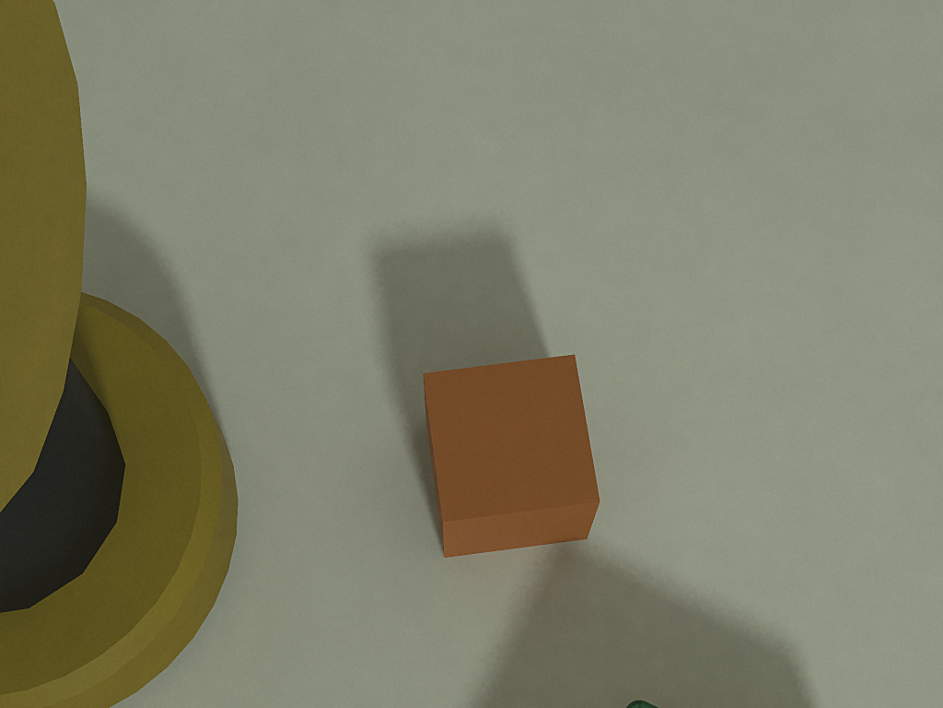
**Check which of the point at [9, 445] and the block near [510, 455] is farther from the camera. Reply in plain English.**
That would be the block near [510, 455].

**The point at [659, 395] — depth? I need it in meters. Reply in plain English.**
Looks like 0.384 metres.

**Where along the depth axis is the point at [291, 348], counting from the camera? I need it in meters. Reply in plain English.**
It's roughly 0.388 metres from the lens.

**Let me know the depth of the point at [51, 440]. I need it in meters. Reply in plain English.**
I'd say 0.281 metres.

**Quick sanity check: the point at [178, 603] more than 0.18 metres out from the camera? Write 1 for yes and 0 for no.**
1

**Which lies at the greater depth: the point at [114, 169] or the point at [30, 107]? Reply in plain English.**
I'd go with the point at [114, 169].

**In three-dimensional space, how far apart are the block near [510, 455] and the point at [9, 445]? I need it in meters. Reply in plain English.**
About 0.146 metres.

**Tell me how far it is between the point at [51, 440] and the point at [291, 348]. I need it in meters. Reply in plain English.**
~0.113 metres

